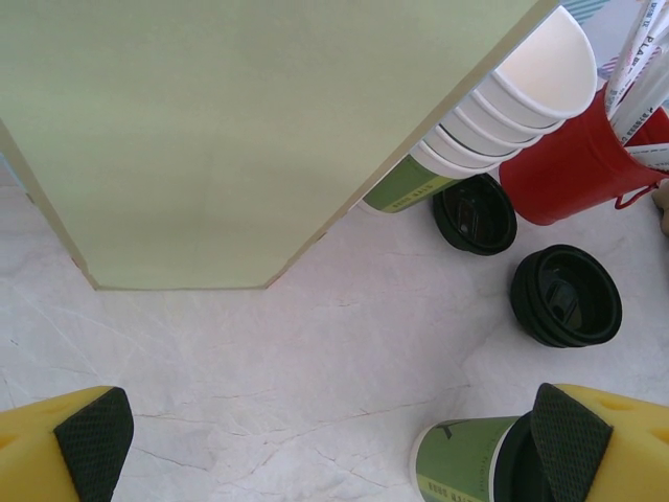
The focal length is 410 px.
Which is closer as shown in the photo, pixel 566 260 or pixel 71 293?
pixel 71 293

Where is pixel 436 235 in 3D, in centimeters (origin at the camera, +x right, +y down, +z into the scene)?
(9.7, -1.5, 36.9)

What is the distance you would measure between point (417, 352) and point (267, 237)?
7.50 inches

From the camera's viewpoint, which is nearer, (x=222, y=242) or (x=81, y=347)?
(x=222, y=242)

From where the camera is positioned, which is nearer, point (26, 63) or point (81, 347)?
point (26, 63)

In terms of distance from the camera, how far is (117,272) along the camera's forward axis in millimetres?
220

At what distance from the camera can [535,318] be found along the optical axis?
34.7 cm

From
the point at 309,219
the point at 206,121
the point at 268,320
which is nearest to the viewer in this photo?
the point at 206,121

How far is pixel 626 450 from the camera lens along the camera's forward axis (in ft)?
0.214

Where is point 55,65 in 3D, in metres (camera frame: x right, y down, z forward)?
(-0.055, -0.037, 0.081)

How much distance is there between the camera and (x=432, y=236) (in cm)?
36.7

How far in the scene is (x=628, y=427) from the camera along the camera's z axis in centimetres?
6.8

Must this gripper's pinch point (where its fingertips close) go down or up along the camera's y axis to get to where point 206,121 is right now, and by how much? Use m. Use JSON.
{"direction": "up", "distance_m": 0.068}

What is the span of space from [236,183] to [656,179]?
36.2 centimetres

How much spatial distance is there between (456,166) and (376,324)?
0.136 m

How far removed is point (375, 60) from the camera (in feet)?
0.286

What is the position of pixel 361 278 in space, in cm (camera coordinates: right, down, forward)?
(2.6, 2.1, 32.7)

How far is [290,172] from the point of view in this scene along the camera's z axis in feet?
0.428

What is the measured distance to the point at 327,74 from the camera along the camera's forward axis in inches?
3.57

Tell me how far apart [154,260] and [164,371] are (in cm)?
8.5

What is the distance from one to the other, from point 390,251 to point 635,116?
20.2 centimetres

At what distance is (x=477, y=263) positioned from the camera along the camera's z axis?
1.242ft

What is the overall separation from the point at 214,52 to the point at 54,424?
7.6 centimetres

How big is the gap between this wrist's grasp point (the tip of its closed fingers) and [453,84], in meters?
0.080

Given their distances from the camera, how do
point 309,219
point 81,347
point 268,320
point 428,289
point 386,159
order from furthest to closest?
point 428,289 > point 268,320 > point 81,347 > point 309,219 > point 386,159

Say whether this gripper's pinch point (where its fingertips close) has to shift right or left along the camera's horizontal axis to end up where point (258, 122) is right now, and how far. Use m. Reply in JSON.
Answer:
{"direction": "left", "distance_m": 0.019}

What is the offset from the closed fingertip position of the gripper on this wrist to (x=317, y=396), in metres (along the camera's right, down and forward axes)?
(-0.009, 0.066, 0.193)
